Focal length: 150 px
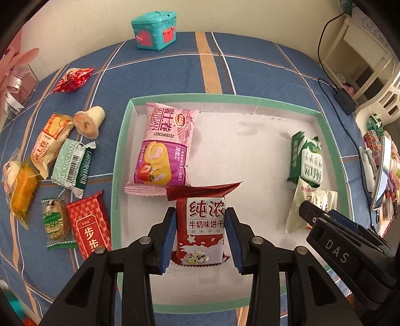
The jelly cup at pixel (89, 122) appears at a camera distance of fifteen centimetres.
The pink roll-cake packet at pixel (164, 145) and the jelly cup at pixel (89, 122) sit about twelve centimetres from each other.
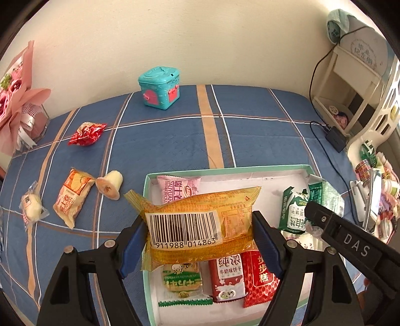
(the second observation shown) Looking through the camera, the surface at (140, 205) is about ten centimetres away.
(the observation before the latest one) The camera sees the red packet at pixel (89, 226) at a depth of thirteen centimetres.
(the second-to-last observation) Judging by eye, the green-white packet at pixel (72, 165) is thirteen centimetres from the camera.
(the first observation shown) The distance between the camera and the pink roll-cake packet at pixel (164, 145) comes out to thirteen centimetres.
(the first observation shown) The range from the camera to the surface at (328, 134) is seventeen centimetres.
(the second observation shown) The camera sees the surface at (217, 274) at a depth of fifteen centimetres.
